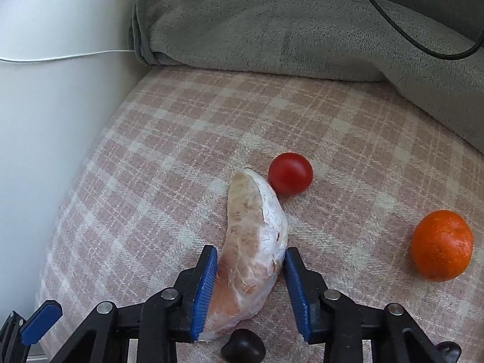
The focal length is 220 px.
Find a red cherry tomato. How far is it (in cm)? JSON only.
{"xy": [291, 173], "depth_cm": 11.9}
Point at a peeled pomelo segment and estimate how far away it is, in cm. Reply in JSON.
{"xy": [251, 259], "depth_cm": 10.6}
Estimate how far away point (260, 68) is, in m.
0.165
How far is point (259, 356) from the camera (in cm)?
9.6
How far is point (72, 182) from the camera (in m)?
0.190
